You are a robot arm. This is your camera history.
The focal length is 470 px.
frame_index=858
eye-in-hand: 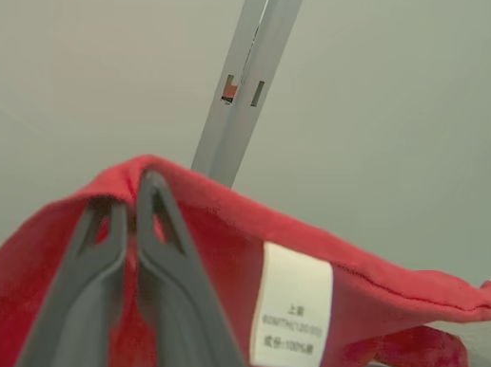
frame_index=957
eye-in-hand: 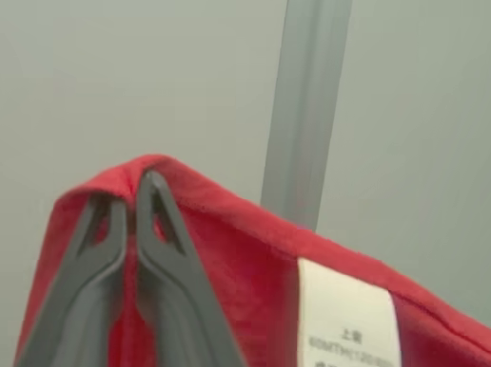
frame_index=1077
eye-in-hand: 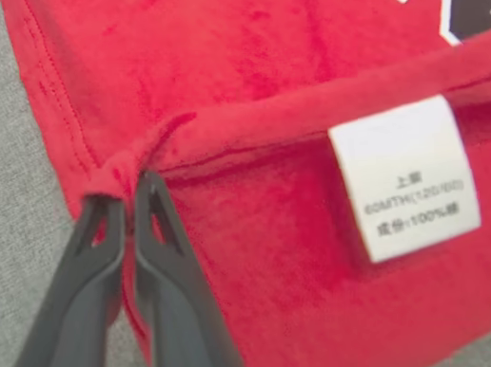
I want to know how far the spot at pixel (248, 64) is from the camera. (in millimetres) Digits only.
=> 173
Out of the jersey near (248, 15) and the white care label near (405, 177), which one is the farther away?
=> jersey
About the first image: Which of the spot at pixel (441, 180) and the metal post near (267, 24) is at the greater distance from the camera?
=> spot at pixel (441, 180)
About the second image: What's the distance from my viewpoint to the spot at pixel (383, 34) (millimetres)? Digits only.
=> 565
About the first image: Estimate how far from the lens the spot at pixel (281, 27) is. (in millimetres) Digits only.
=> 621
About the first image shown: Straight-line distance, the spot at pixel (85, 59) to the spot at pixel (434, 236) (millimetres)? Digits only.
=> 714
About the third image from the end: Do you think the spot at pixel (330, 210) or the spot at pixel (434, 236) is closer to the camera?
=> spot at pixel (330, 210)
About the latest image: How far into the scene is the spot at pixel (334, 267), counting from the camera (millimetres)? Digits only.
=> 151
